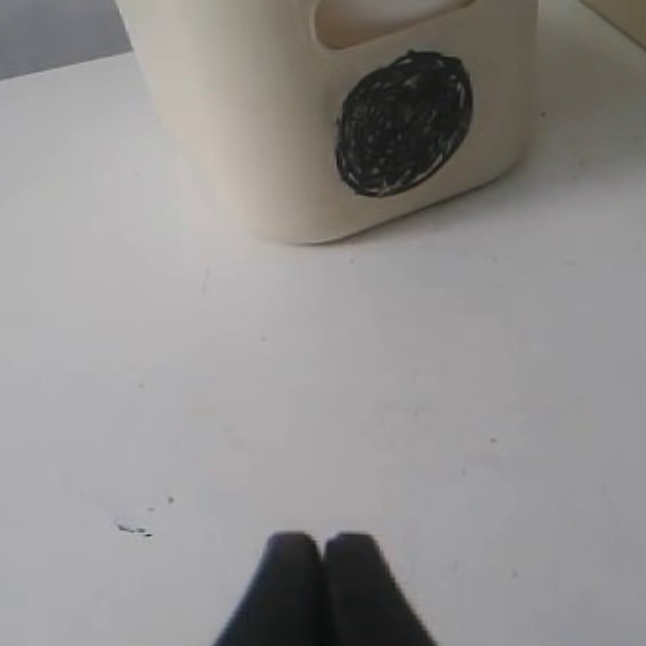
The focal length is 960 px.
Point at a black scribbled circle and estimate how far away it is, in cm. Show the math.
Position in the image: (404, 124)
Edge pixels: (336, 160), (470, 87)
Apparent size = sqrt((470 - 336)^2 + (160 - 87)^2) = 153 px
True size ≈ 6.7 cm
Depth = focal length * true size / apparent size = 960 * 6.7 / 153 = 42.0 cm
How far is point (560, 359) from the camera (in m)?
0.363
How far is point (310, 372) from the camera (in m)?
0.380
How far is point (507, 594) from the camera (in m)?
0.284
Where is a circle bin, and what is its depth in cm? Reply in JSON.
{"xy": [331, 124], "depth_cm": 40.7}
